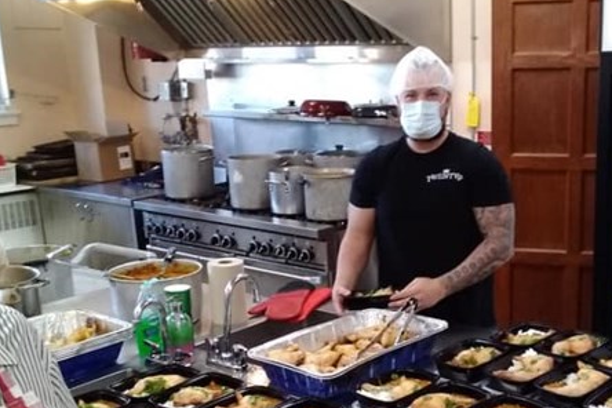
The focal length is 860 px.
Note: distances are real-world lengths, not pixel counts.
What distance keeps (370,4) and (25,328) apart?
3406 mm

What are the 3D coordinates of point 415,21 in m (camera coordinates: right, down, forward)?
(0.65, -1.07, 5.13)

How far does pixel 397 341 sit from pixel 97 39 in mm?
5133

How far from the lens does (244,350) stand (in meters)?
2.91

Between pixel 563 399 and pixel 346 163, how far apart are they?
325 cm

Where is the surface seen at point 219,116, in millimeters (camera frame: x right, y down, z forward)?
(-618, -635, 6577)

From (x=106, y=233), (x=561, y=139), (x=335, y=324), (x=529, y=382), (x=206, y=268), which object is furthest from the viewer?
(x=106, y=233)

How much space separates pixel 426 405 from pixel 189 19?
14.7 ft

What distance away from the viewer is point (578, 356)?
261 cm

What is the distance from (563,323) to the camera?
182 inches

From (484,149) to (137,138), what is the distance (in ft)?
14.9

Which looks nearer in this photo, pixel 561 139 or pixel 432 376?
pixel 432 376

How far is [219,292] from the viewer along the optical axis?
3.25 m

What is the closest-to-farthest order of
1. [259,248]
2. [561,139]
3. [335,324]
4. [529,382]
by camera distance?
[529,382] < [335,324] < [561,139] < [259,248]

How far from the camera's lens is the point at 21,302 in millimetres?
3193

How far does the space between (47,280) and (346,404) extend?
1.41m

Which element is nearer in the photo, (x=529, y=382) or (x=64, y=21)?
(x=529, y=382)

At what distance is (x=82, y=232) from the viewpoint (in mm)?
6561

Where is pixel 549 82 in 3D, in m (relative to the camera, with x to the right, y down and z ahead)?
(1.29, -0.65, 4.50)

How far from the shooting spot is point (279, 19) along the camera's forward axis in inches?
227

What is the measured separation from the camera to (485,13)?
5.10 m

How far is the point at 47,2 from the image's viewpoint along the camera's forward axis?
6883mm

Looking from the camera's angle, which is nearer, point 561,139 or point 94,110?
point 561,139
